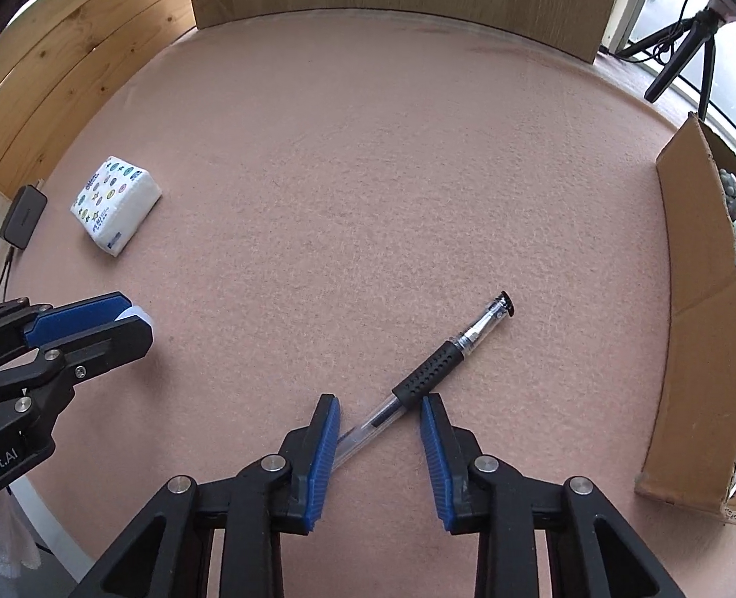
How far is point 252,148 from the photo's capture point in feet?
0.58

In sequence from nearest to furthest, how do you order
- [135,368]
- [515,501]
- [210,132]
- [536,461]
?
[515,501] → [536,461] → [135,368] → [210,132]

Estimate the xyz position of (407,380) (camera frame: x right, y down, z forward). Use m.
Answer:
(0.015, 0.031, 0.119)

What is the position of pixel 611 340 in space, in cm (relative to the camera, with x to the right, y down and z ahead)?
(12.1, 1.8, 12.3)

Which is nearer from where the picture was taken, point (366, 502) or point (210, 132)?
point (366, 502)

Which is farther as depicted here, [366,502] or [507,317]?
[507,317]

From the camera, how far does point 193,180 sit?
175 millimetres

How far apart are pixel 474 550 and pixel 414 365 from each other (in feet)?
0.29

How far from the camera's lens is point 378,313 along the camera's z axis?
0.14 m

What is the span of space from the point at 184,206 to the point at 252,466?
16.3 cm

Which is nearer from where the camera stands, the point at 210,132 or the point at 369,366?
the point at 369,366

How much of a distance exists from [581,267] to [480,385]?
0.275ft

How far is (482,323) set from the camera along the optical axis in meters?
0.13

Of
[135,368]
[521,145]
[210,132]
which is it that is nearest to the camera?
[135,368]

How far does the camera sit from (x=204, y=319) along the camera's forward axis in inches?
5.58

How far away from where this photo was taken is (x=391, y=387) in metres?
0.13

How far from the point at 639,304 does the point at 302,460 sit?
0.18 meters

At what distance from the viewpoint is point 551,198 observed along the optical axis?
15.2 centimetres

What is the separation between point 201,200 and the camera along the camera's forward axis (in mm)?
167

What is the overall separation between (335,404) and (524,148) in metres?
0.18

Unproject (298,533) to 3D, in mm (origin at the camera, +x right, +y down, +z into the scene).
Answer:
(-17, 55, 59)

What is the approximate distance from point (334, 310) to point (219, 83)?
24.9 cm

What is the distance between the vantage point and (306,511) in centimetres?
6.1
